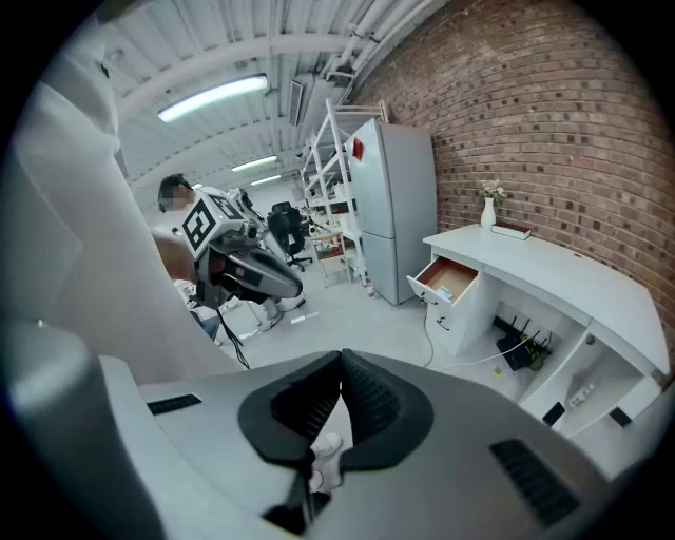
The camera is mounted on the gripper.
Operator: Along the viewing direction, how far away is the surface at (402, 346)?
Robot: 1.2 m
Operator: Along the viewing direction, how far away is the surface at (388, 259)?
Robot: 1.5 m
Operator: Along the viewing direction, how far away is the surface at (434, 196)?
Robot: 1.4 m
